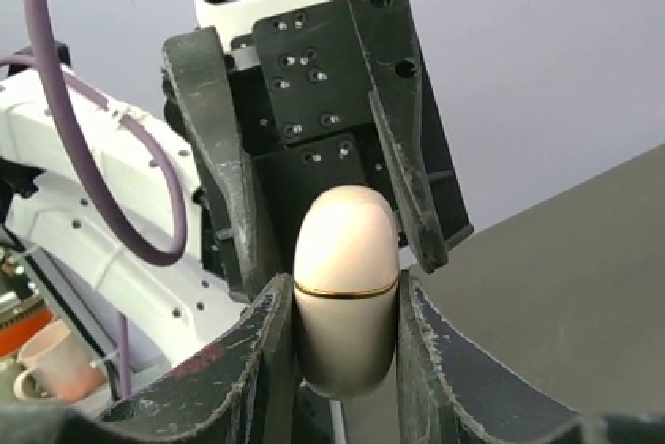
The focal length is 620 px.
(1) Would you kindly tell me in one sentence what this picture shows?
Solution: A robot gripper's dark, worn fingers hold a rounded, pale object with a gold line around it, while a second gripper on a white robot arm with a purple cable is seen close behind.
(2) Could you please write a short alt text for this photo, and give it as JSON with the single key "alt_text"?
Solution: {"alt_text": "A smooth cream-coloured capsule-shaped object with a thin gold band, held between dark gripper fingers, with another robot gripper behind it."}
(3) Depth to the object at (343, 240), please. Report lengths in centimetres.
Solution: 12.5
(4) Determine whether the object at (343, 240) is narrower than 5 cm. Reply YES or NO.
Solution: YES
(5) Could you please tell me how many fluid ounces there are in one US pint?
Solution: There are 16 US fluid ounces in one US pint.
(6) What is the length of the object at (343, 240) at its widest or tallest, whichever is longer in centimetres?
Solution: 4.7
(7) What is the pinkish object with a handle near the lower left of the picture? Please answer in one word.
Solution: Mug
